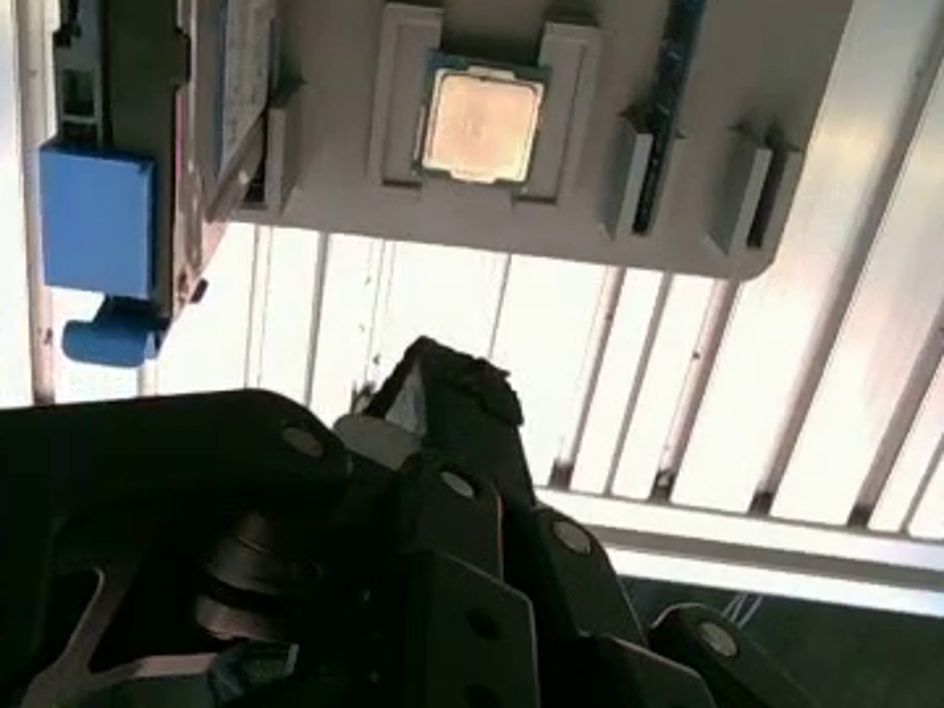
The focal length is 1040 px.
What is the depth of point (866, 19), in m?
0.31
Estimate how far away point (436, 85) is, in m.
0.31
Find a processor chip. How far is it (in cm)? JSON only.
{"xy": [481, 108], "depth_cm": 31.3}
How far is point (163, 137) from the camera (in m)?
0.19
